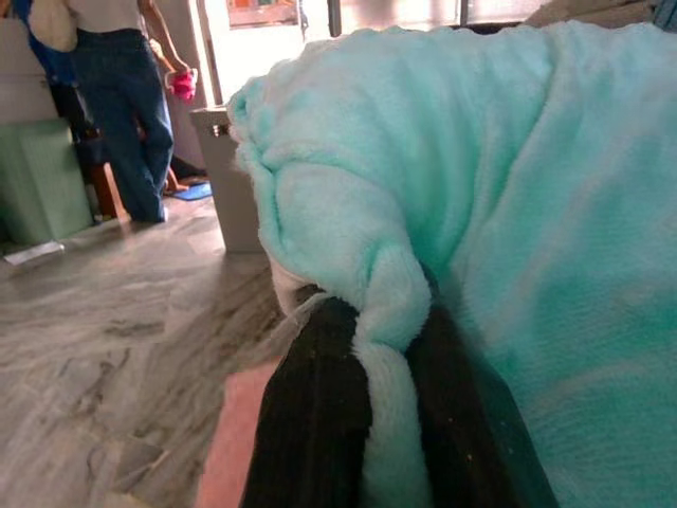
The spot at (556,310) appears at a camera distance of 8.3 centimeters.
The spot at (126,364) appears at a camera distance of 108.4 centimeters.
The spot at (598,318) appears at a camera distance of 8.1 centimeters.
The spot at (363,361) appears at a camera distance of 6.2 centimeters.
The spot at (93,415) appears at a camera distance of 92.7 centimeters.
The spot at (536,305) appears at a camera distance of 8.4 centimeters.
